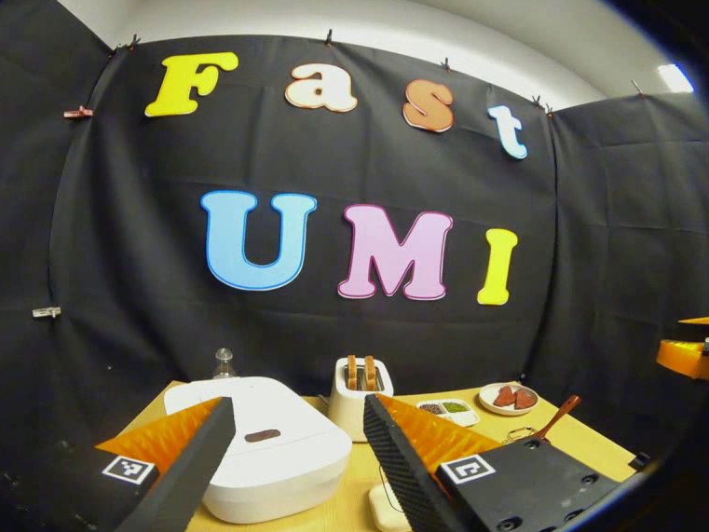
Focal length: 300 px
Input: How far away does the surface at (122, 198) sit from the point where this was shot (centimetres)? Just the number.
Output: 65.8
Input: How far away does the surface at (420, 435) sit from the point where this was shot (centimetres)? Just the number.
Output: 9.7
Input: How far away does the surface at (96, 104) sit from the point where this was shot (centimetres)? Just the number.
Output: 58.6
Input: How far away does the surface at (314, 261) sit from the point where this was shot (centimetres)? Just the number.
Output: 83.1
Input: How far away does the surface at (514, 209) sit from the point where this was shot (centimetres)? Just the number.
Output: 97.9
